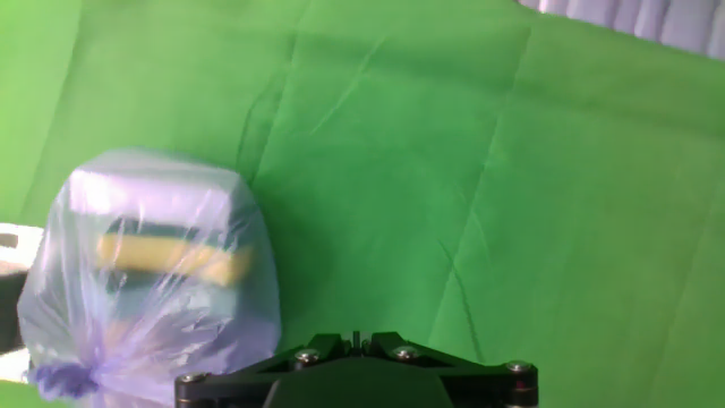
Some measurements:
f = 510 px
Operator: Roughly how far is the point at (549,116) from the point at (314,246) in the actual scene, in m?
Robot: Straight line: 0.222m.
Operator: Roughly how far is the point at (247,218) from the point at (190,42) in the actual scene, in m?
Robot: Straight line: 0.182m.
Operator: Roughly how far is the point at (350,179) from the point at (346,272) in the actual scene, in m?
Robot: Straight line: 0.078m.
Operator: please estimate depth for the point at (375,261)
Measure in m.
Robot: That's 0.426m.
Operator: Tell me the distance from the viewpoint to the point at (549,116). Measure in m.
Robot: Estimated at 0.420m.
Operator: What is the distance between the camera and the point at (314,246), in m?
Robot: 0.427m, roughly.
